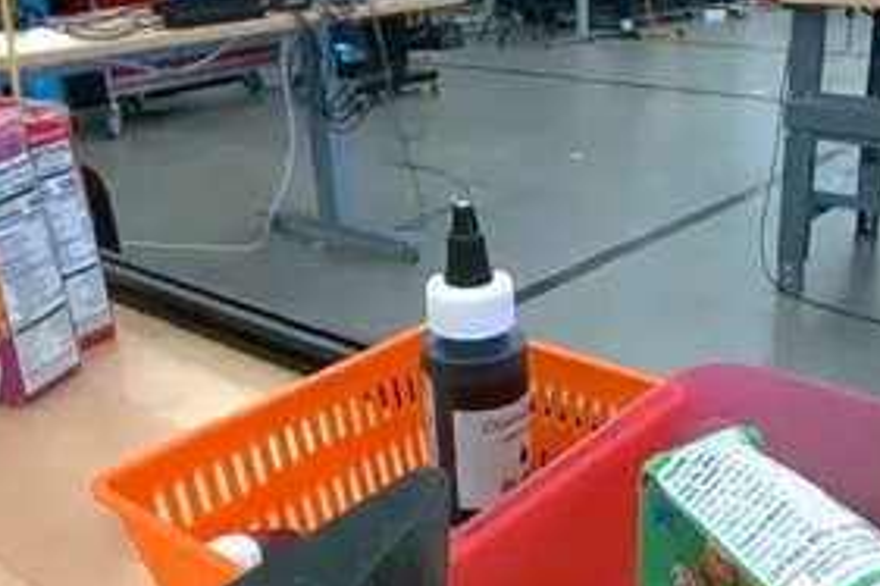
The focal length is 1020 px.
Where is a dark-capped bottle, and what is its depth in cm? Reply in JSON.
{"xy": [477, 393], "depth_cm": 31.7}
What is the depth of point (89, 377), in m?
0.487
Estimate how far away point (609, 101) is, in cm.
509.4
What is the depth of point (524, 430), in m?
0.334
